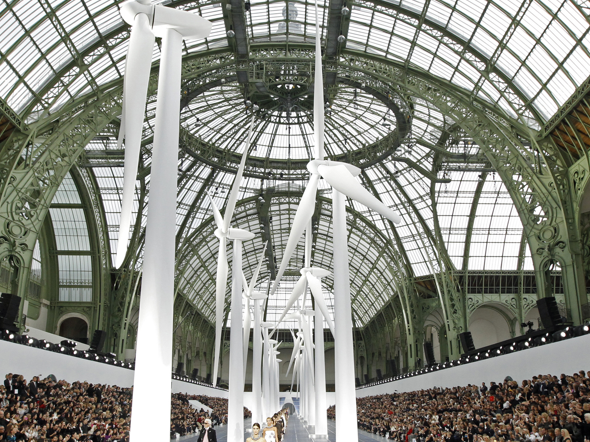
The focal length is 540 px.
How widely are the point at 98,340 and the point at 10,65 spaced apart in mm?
25323

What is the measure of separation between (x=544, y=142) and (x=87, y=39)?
3671 cm

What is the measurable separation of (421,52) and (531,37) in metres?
11.1

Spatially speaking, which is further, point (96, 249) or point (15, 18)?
point (96, 249)

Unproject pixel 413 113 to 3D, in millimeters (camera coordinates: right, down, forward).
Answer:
(10510, -9474, 48394)

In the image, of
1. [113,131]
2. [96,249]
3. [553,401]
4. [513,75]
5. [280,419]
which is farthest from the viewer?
[96,249]

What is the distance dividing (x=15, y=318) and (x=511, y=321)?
55.5 m

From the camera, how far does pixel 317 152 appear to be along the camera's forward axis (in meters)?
23.3

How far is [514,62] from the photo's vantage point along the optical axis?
4193 cm

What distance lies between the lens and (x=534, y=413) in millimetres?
21825

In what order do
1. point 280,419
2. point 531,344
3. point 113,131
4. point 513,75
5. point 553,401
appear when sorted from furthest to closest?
1. point 113,131
2. point 513,75
3. point 531,344
4. point 280,419
5. point 553,401

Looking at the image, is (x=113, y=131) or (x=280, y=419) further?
(x=113, y=131)

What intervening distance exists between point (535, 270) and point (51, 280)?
52.5 metres

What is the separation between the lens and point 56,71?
42743 mm

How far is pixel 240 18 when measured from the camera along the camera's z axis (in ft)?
137

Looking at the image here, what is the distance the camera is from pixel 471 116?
139 feet

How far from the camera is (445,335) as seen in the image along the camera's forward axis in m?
71.5

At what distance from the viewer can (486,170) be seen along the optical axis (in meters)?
58.1

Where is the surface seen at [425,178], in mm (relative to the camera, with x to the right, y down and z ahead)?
(15249, -4939, 63174)

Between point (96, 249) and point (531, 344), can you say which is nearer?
point (531, 344)

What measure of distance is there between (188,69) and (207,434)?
33.2 meters

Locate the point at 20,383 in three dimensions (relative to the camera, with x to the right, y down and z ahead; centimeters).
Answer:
(-1448, 858, 2857)

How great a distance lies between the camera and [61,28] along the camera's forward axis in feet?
126
